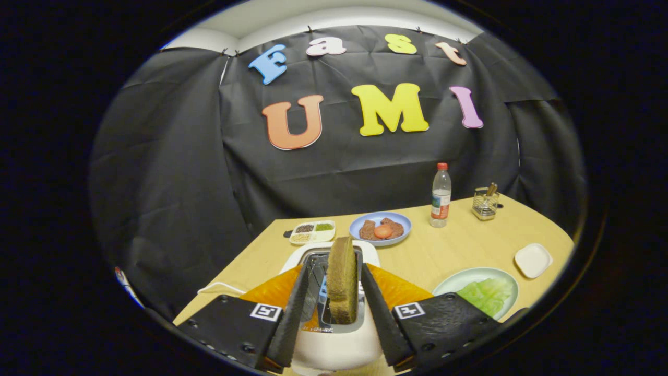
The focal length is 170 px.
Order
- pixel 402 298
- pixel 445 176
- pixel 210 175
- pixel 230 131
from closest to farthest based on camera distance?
pixel 402 298
pixel 445 176
pixel 210 175
pixel 230 131

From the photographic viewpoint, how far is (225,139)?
0.700 metres

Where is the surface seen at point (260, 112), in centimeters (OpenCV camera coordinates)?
(-42.0, -48.2, 73.6)

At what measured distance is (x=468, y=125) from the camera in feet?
2.167

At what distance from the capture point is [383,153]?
30.35 inches

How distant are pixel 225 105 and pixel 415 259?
3.802 ft

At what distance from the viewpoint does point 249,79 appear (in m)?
0.669

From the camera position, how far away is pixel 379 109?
0.719 m

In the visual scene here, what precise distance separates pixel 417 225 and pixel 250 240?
2.797ft

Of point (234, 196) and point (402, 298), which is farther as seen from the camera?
point (234, 196)

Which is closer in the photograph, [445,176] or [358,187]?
[445,176]

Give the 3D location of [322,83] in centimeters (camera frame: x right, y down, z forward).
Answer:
(-8.3, -62.9, 69.4)

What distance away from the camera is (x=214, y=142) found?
2.145ft

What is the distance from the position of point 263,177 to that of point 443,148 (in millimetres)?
939

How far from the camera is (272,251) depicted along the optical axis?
483 mm

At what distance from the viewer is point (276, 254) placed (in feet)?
1.535

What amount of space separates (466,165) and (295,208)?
3.232 ft
